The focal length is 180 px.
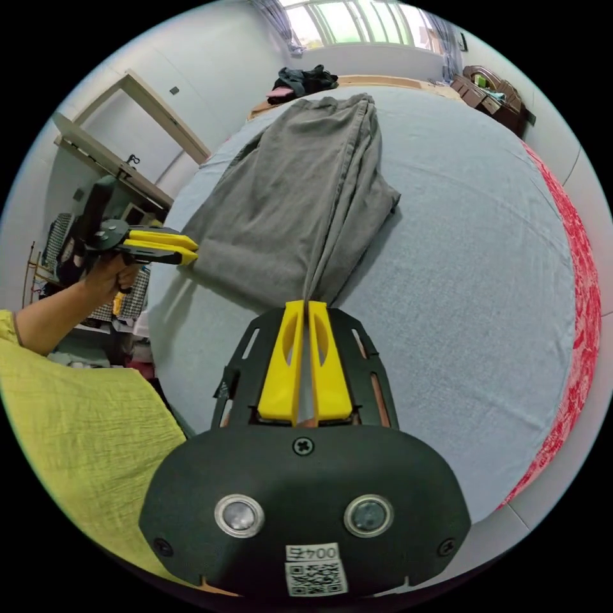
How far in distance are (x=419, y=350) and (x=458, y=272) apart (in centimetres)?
15.3

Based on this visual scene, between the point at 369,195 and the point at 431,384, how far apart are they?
1.097 feet

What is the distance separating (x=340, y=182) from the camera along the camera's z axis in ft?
0.937

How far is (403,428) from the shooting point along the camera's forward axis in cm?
21.2

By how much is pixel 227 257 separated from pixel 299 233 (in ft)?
0.565

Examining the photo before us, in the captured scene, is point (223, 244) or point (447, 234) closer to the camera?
point (447, 234)

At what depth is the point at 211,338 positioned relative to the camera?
334 millimetres

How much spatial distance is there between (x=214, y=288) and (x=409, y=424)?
45.4 cm

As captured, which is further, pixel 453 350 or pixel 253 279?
pixel 253 279

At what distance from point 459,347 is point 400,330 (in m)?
0.106

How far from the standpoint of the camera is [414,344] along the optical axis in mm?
237

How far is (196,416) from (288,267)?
382mm

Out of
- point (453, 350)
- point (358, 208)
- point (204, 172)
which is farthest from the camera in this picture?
point (204, 172)

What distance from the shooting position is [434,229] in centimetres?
26.0

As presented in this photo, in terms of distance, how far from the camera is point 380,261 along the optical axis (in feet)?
0.915

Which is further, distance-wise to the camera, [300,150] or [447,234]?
[300,150]

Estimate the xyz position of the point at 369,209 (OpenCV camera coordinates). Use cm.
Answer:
(10.5, -17.1, 26.5)

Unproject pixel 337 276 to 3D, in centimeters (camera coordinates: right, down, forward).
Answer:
(4.5, -5.1, 26.3)

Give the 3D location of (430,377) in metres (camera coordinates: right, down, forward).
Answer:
(0.185, 0.103, 0.218)

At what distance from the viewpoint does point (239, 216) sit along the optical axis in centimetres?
38.4

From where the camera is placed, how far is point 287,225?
32.9cm

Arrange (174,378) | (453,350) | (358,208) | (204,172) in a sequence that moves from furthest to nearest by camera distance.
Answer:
(204,172) → (174,378) → (358,208) → (453,350)

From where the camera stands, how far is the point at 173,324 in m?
0.373
